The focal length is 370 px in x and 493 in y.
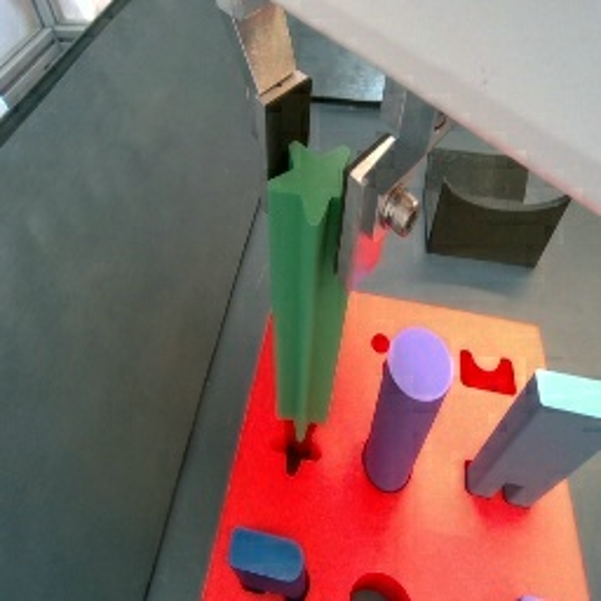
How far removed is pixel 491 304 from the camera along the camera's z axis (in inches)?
15.21

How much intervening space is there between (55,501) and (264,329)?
20.5 cm

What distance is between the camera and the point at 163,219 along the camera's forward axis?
35.4 centimetres

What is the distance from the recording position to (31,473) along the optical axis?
0.772 feet

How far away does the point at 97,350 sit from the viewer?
282 millimetres

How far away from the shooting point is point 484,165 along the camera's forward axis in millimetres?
450

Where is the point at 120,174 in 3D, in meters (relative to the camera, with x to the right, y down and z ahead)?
(-0.157, -0.088, 0.333)

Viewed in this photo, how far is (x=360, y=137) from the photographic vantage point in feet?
1.756

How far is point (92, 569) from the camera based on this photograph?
24.7cm

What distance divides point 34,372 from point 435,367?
10.12 inches

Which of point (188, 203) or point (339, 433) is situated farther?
point (188, 203)

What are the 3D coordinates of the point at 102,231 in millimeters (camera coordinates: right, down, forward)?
(-161, -45, 308)

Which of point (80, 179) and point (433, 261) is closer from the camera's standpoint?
point (80, 179)

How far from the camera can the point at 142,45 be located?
1.264 feet

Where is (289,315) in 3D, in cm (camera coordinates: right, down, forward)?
(-0.2, 0.4, 16.9)

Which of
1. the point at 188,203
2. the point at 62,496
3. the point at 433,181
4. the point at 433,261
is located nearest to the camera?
the point at 62,496

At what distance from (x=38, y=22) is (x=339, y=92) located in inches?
29.11

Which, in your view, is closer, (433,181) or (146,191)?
(146,191)

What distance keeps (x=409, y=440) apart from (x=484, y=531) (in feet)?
0.297

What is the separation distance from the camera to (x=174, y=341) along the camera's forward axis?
1.093 feet

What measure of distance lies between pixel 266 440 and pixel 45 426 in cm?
15.1

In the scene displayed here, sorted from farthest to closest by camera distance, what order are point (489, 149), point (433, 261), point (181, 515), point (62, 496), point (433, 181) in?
point (489, 149) > point (433, 181) > point (433, 261) > point (181, 515) > point (62, 496)

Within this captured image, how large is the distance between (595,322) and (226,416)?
0.375 m
